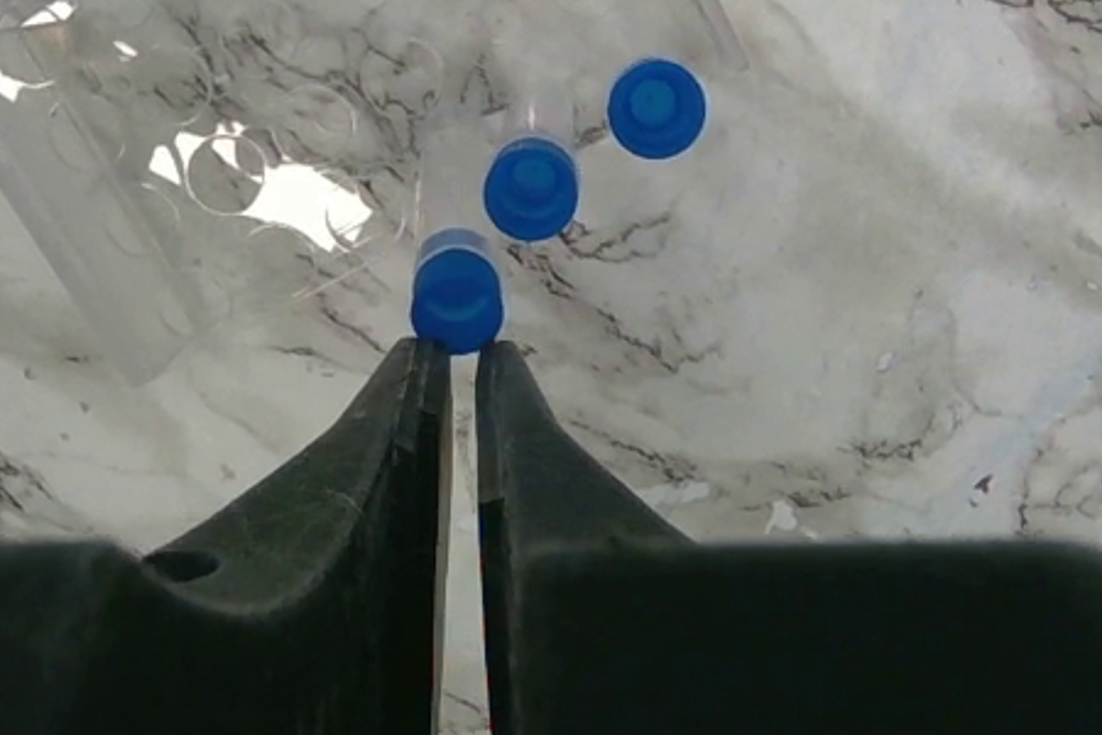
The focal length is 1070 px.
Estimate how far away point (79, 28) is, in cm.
22.5
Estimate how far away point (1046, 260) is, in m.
0.229
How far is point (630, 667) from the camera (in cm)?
3.2
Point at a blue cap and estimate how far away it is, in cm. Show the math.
Position in the image: (657, 96)
Edges: (608, 109), (706, 109)
Apparent size = 706 − 608 = 98 px
Physical size ≈ 1.3 cm
Depth = focal length × physical size / apparent size = 1070 × 1.3 / 98 = 14.2 cm
